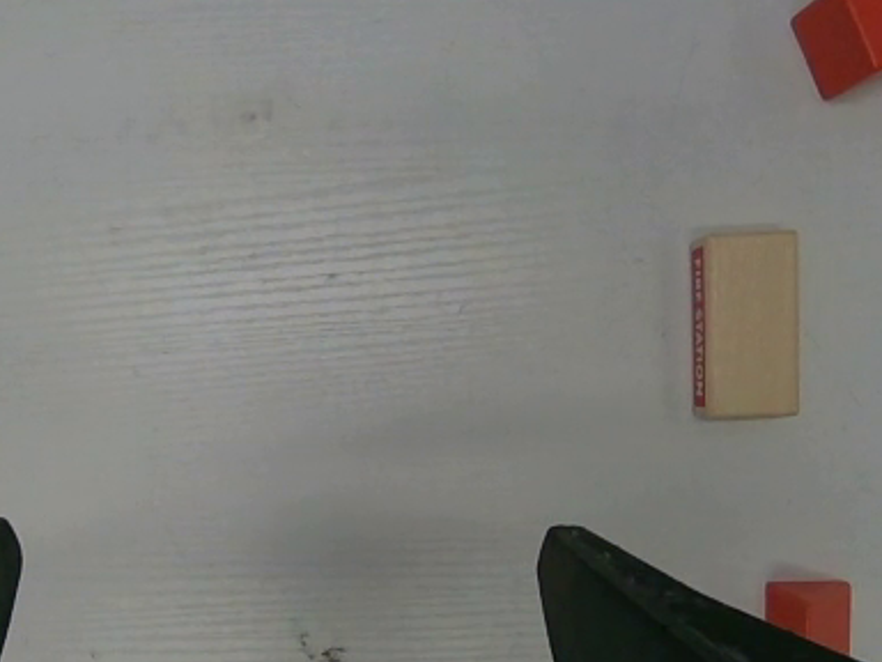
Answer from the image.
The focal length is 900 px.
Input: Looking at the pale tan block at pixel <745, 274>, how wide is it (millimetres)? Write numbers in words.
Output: thirty-one millimetres
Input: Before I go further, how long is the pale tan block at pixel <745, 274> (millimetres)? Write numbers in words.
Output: fifty-eight millimetres
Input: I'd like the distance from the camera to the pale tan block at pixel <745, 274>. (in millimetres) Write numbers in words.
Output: two hundred eighty-three millimetres
